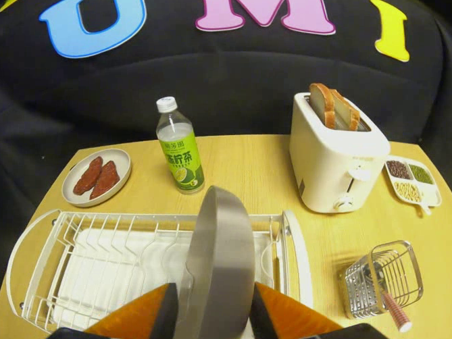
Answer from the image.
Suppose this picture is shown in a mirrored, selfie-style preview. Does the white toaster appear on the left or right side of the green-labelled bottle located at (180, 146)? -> left
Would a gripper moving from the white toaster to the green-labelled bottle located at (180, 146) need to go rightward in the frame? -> no
